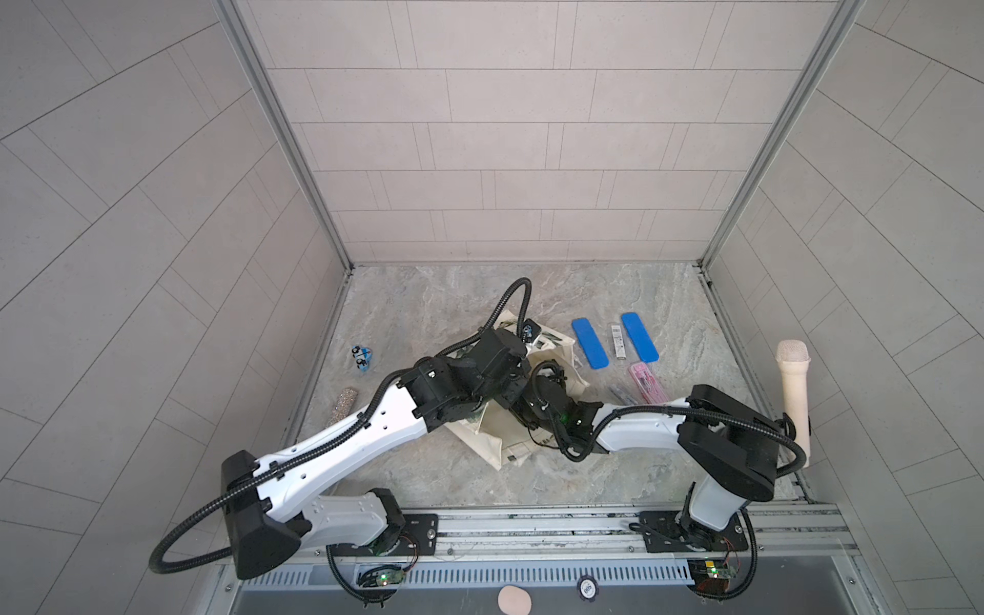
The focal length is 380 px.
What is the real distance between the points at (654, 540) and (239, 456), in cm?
71.6
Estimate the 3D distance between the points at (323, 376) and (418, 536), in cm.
45.1
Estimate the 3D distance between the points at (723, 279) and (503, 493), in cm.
88.4
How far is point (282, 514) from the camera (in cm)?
39.2
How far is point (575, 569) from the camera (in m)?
0.701
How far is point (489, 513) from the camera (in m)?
0.761
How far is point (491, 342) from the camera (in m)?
0.505
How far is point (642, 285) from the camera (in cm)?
115.5
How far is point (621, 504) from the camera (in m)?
0.788
